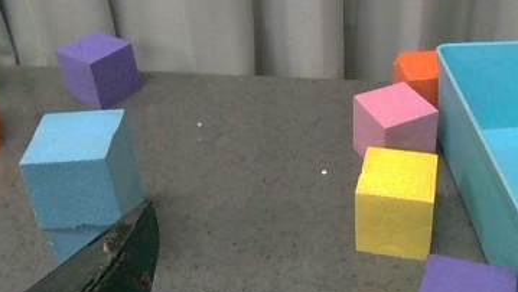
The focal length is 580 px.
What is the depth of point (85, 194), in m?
0.40
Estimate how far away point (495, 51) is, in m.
0.57
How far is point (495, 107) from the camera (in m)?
0.60
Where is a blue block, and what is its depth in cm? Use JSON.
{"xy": [80, 174], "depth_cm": 38.7}
